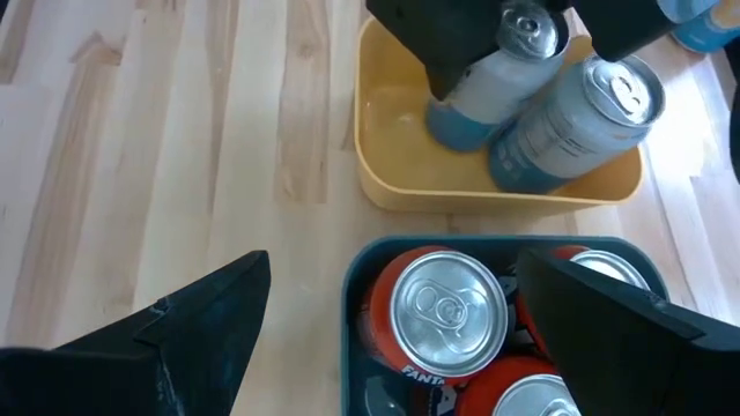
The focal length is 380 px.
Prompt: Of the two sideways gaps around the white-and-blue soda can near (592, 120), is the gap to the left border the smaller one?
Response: no

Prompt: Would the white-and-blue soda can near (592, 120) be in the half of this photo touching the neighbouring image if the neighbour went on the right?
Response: yes

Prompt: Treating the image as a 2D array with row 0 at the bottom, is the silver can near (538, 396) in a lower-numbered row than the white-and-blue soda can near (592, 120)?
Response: yes

